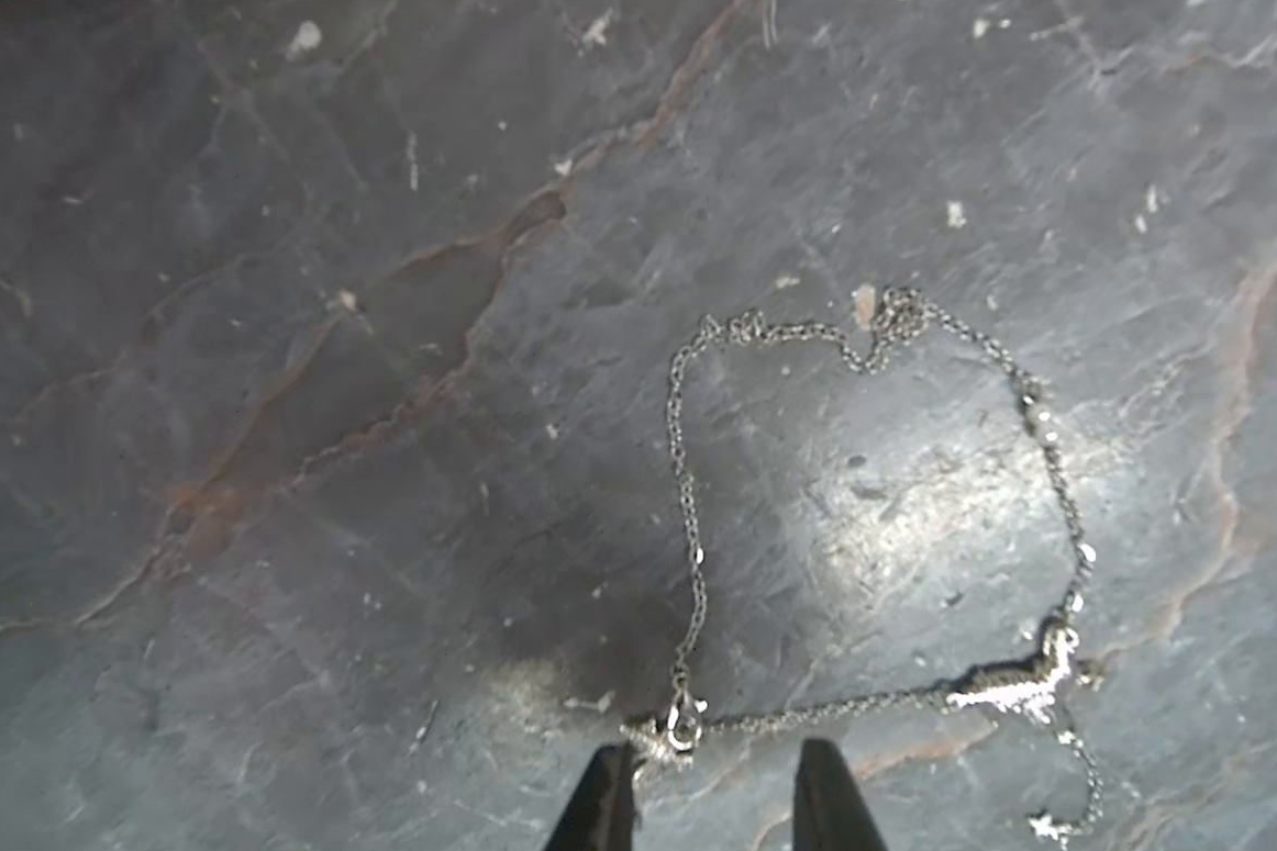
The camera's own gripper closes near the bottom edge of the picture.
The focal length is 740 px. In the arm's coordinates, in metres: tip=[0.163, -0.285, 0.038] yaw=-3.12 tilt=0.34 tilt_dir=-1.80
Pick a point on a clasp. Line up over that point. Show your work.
Clasp: at (680, 727)
Going straight down, the gripper lands at: (695, 686)
Error right in the picture: about -0.002 m
Error up in the picture: about -0.007 m
Picture right, in the arm's axes = (cos(yaw), sin(yaw)) = (cos(-3.12), sin(-3.12)) = (-1.000, -0.022)
Picture up, in the arm's axes = (-sin(yaw), cos(yaw)) = (0.022, -1.000)
Move = error right * picture right + error up * picture up = -0.002 * (-1.000, -0.022) + (-0.007) * (0.022, -1.000) = (0.002, 0.007) m
Target = tip + move = (0.163, -0.285) + (0.002, 0.007) = (0.165, -0.278) m
Length of the move = sqrt(0.002^2 + 0.007^2) = 0.007 m
Lined up before moving (within 0.02 m)? 0.007 < 0.02, so yes
